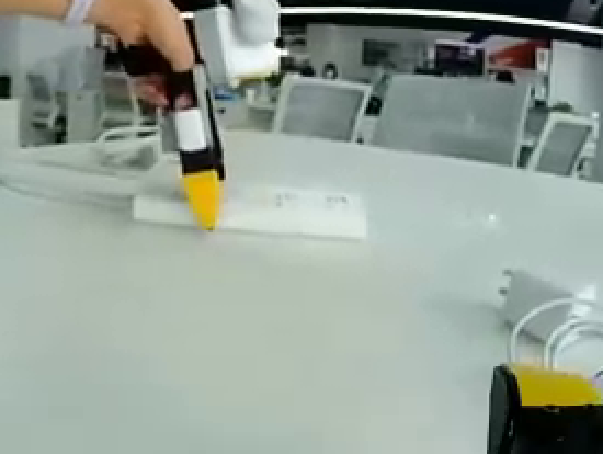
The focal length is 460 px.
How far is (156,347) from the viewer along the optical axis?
21.5 cm

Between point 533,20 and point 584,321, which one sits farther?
point 533,20

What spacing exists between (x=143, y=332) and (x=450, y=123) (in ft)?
3.75

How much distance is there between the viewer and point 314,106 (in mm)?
1996

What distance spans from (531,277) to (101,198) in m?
0.40

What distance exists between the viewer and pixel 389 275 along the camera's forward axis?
0.34 meters

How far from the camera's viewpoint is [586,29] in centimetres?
433.7

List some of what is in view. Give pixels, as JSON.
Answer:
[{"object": "charger", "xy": [533, 305]}]

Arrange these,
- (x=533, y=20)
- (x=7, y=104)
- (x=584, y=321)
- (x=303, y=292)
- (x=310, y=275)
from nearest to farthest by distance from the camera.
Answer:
(x=584, y=321)
(x=303, y=292)
(x=310, y=275)
(x=7, y=104)
(x=533, y=20)

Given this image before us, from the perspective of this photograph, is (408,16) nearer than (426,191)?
No

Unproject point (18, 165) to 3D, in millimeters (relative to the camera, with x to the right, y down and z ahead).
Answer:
(-391, -79, 554)

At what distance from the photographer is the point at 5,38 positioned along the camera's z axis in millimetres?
3877

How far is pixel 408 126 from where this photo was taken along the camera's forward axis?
129.6cm

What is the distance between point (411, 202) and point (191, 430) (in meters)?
0.45

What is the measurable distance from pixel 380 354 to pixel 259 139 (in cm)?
84.6

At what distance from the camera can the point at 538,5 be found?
453.8cm

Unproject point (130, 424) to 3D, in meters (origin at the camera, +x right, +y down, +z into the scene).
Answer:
(-0.063, 0.079, 0.160)

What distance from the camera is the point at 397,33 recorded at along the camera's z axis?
507.6 centimetres
